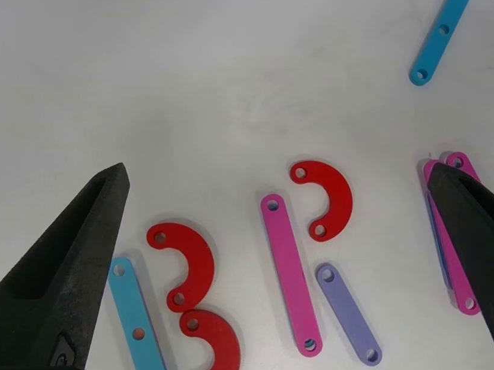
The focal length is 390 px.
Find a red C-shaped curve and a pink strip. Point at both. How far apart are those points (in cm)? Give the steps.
Red C-shaped curve: pixel (168, 235), depth ≈ 30.8 cm
Pink strip: pixel (286, 256), depth ≈ 31.1 cm
Gap in the image plane ≈ 9.5 cm
Depth gap = 31.1 − 30.8 = 0.3 cm
Total distance = √(gap in the image plane² + depth gap²) = √(9.5² + 0.3²) = 9.5 cm
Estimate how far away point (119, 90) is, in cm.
33.1
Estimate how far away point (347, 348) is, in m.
0.311
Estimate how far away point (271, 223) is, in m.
0.313
